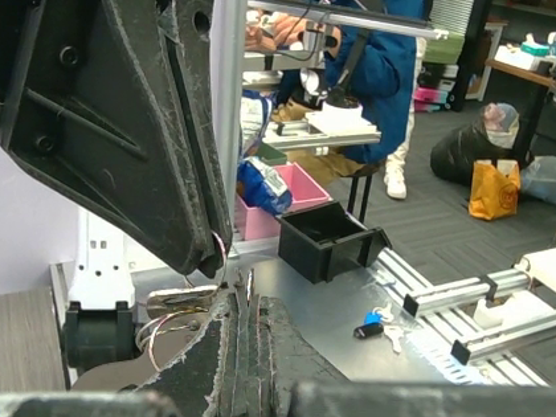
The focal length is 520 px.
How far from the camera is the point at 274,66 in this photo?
0.958 metres

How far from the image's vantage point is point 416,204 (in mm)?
3025

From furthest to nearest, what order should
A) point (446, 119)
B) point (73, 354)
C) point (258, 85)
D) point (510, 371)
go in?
point (446, 119)
point (258, 85)
point (510, 371)
point (73, 354)

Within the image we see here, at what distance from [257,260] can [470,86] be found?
4.386 m

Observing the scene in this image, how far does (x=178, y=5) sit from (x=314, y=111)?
54.80 inches

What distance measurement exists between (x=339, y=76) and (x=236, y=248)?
2.226ft

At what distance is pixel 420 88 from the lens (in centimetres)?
459.5

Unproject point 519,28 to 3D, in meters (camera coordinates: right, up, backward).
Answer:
(1.994, 1.483, -4.422)

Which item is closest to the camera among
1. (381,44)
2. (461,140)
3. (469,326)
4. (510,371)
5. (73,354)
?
(73,354)

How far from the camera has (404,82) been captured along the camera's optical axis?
1492mm

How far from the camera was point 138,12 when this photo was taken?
0.151 meters

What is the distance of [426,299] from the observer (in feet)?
2.655

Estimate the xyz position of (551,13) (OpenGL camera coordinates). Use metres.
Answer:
(2.088, 1.483, -4.102)

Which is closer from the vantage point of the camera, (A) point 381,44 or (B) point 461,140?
(A) point 381,44

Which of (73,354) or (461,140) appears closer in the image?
(73,354)

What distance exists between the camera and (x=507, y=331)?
2.494 ft

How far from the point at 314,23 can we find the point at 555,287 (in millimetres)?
618

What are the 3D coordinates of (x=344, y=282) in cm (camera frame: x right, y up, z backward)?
(11.1, -12.5, -86.8)

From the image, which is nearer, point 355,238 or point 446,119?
point 355,238

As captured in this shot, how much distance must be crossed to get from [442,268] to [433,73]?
2.674 m

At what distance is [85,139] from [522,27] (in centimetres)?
493.1

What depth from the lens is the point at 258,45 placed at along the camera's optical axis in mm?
957

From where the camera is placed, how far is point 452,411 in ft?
0.110
